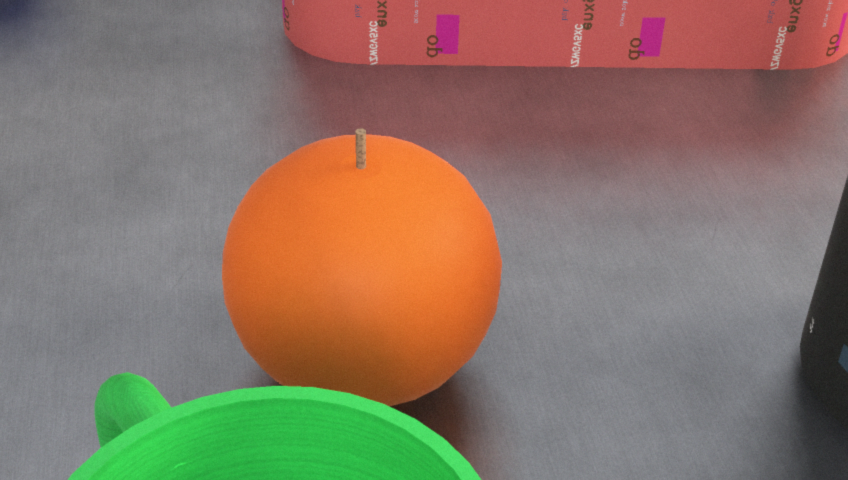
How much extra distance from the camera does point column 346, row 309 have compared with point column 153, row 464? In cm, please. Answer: 6.8 centimeters
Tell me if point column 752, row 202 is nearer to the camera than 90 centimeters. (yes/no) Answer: yes
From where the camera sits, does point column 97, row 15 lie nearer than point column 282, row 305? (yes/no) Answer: no
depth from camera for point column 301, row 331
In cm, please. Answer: 29.2 centimeters
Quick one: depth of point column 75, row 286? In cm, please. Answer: 36.5 centimeters
